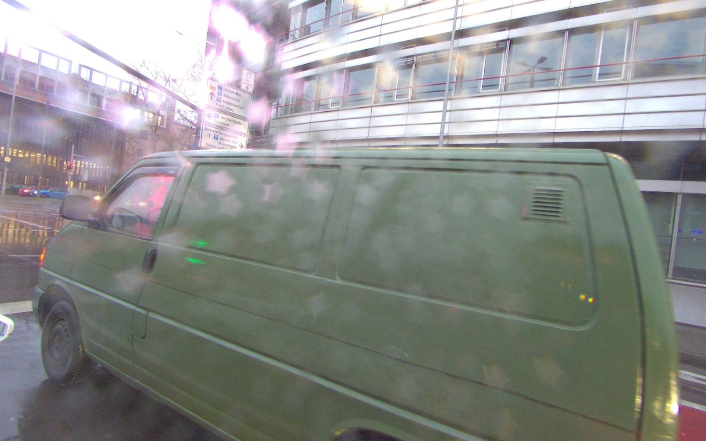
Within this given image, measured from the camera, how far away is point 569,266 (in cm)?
114

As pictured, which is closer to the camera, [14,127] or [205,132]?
[205,132]

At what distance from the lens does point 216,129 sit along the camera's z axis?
15.7 meters

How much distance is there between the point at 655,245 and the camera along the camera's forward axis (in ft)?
3.78

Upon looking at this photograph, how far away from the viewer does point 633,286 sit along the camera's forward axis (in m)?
1.14

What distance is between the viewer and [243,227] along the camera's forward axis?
1.96 meters

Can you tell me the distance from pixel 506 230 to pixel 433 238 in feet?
0.81

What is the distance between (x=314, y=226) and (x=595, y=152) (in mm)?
1195

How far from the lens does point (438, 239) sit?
51.5 inches

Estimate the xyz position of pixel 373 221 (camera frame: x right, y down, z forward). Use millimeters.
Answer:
(76, -36, 1465)

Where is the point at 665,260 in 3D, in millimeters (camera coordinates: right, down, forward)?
(954, 90, 1115)

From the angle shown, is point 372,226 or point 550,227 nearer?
point 550,227

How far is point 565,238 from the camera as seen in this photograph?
1182 millimetres

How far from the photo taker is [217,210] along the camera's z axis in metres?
2.10

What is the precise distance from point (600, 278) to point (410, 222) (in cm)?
62

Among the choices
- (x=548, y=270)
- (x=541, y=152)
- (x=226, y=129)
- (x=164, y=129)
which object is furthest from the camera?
(x=226, y=129)

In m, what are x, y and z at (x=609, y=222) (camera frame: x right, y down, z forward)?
(0.80, -0.02, 1.14)

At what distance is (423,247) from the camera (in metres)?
1.35

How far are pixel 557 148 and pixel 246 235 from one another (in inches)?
58.0

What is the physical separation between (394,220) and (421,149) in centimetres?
40

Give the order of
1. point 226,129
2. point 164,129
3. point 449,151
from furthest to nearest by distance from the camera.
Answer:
point 226,129, point 164,129, point 449,151

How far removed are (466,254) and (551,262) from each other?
0.99 ft

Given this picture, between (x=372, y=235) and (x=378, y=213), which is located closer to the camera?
(x=372, y=235)
